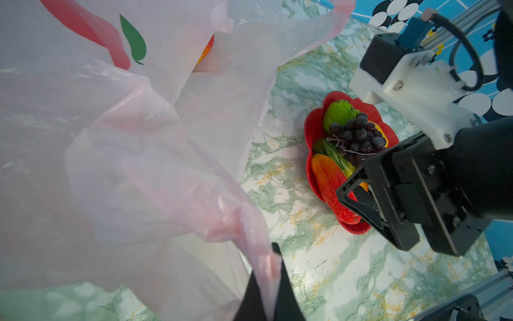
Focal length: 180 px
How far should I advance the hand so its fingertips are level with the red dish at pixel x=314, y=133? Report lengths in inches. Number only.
10.4
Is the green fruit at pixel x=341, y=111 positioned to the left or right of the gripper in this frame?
right
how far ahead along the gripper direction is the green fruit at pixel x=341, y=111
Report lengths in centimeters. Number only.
25.6
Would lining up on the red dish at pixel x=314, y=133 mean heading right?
Yes
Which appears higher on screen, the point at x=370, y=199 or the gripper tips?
The point at x=370, y=199
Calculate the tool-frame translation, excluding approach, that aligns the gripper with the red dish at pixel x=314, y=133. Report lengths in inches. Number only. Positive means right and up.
3.8, -1.7
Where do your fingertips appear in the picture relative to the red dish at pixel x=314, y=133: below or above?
Below
